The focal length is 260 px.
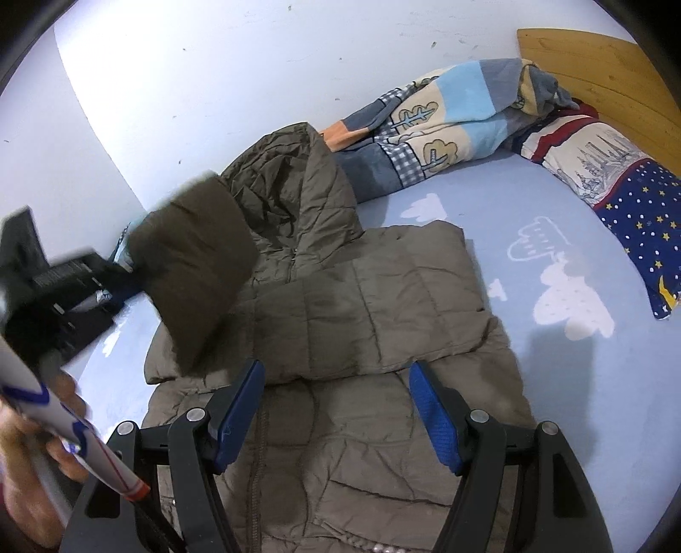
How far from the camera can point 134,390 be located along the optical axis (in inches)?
16.29

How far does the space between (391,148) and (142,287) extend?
0.543 metres

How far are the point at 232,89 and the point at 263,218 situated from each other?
27.59 inches

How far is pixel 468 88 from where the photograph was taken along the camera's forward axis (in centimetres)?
39.8

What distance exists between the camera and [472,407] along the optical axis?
0.616ft

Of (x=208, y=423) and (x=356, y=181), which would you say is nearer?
(x=208, y=423)

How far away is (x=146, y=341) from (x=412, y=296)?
0.615m

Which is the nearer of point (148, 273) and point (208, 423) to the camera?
point (208, 423)

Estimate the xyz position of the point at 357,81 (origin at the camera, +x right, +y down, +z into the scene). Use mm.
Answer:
(78, -774, 721)

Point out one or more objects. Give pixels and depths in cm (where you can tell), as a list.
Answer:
- striped cartoon blanket [447, 123]: 44.7 cm
- wooden headboard [596, 64]
- olive puffer jacket [383, 447]: 19.6 cm
- starry blue pillow [617, 179]
- blue bed sheet [553, 340]: 21.2 cm

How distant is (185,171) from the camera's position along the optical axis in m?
0.956

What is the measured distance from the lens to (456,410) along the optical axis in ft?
0.248

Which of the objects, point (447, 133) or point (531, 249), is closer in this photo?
point (531, 249)

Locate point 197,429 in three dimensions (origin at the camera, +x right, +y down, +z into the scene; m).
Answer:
(-0.043, 0.042, 0.065)

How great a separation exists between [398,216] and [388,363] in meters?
0.327

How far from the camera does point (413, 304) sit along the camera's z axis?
10.40 inches

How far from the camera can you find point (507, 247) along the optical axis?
323mm

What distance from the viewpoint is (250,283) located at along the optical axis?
17.43 inches
